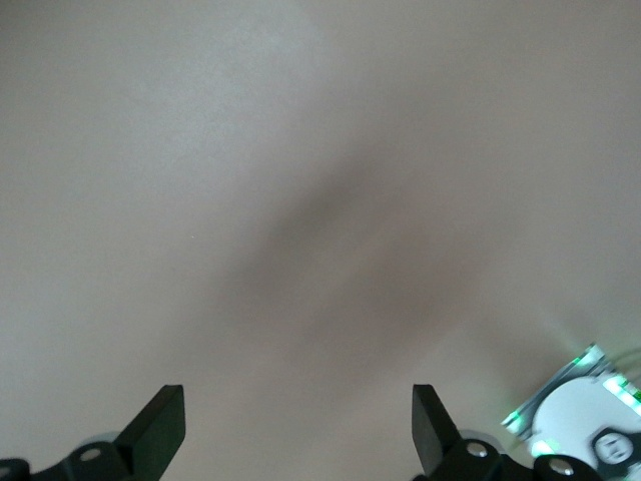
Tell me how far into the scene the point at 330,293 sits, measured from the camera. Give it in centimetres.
About 50.3 cm from the camera.
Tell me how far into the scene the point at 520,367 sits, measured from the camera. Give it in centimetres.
About 58.9 cm from the camera.
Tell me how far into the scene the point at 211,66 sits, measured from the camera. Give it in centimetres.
About 41.0 cm from the camera.
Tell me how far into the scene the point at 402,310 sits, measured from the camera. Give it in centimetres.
About 52.8 cm from the camera.
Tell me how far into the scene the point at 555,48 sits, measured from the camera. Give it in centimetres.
About 46.6 cm from the camera.
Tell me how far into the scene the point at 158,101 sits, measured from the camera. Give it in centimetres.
About 41.1 cm from the camera.
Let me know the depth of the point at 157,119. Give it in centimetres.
Somewhere near 41.5 cm.
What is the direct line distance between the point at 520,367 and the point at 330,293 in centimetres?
That's roughly 32.9 cm.
